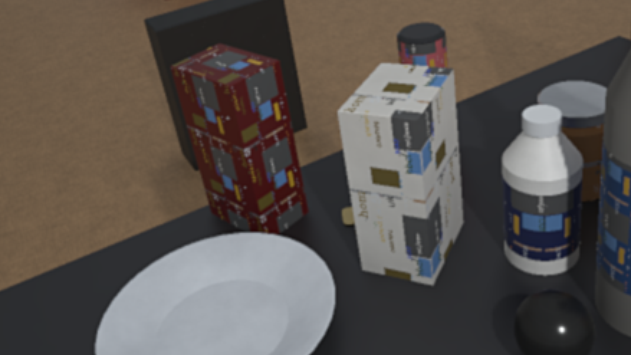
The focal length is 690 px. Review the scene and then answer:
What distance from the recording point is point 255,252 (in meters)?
0.648

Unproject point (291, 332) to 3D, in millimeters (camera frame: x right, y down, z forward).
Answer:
(-19, 124, 570)

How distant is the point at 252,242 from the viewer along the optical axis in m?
0.653

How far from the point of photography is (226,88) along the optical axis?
0.591m

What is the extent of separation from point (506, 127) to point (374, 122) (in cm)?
31.7

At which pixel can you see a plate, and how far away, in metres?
(214, 322), 0.598 metres

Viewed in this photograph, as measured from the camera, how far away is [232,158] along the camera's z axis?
2.119 feet

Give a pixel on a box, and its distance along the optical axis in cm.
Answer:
(242,138), 61.6 cm

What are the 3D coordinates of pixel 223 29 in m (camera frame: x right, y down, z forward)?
(-0.248, -0.400, 1.839)

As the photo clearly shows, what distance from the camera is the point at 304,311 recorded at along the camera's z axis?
0.583 metres

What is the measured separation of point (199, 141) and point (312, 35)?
7.012 feet

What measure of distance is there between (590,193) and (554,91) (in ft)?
0.335

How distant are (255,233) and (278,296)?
7.3cm

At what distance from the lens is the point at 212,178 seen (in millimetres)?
697

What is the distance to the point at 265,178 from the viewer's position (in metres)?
0.652

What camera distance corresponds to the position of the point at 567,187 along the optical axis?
536 millimetres
